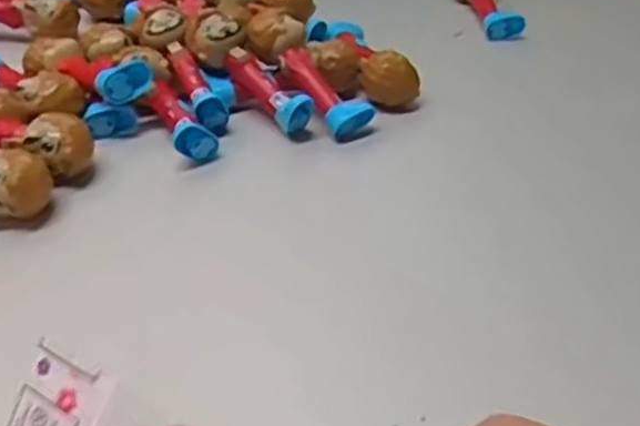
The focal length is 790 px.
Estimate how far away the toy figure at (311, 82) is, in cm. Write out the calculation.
Edge pixels: (256, 10), (362, 131)
True size ≈ 12.8 cm
Size in pixels = √((362 - 256)² + (131 - 10)²) = 161 px
Depth = focal length · true size / size in pixels = 790 · 12.8 / 161 = 62.8 cm
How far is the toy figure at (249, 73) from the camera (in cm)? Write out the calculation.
Edge pixels: (195, 16), (303, 132)
True size ≈ 12.4 cm
Size in pixels = √((303 - 195)² + (132 - 16)²) = 158 px
Depth = focal length · true size / size in pixels = 790 · 12.4 / 158 = 62.0 cm
